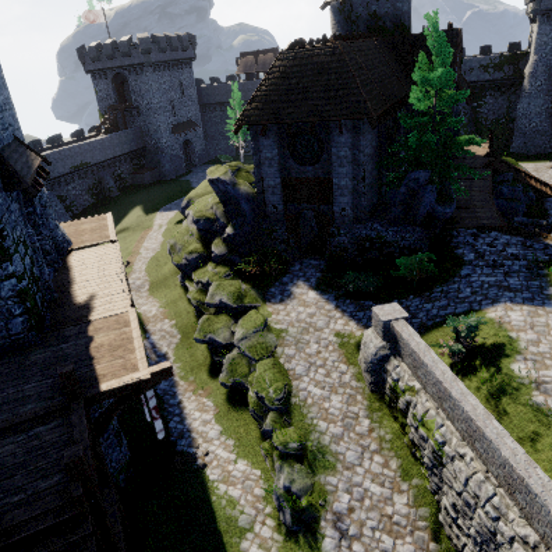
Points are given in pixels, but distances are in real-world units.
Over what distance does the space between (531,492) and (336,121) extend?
53.7 feet

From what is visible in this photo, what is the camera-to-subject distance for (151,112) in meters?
55.6

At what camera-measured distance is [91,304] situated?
16.0m

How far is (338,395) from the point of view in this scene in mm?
17137

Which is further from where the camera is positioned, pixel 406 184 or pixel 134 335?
pixel 406 184

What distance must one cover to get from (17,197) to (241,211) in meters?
12.1

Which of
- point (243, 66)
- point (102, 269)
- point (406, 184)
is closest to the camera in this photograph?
point (102, 269)

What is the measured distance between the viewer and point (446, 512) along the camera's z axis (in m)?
12.9

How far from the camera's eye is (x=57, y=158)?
45.9 meters

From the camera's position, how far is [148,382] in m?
11.8

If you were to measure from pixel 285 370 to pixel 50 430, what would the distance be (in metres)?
9.76

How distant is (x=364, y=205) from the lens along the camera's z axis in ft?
74.0

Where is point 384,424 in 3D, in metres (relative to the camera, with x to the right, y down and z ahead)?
(3.67, 5.12, 15.89)

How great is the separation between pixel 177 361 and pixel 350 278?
9.47 meters

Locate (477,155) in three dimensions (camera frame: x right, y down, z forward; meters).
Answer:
(15.46, -9.43, 35.32)

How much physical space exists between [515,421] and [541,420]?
62 centimetres

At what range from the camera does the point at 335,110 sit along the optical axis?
67.9 feet

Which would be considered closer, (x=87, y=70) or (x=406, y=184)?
(x=406, y=184)

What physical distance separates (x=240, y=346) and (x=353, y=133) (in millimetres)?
11243

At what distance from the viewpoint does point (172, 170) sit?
58087 millimetres

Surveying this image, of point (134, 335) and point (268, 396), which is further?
point (268, 396)

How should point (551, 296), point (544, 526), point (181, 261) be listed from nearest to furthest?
point (544, 526) → point (551, 296) → point (181, 261)

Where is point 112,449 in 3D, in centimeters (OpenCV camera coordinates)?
(-562, 587, 1504)
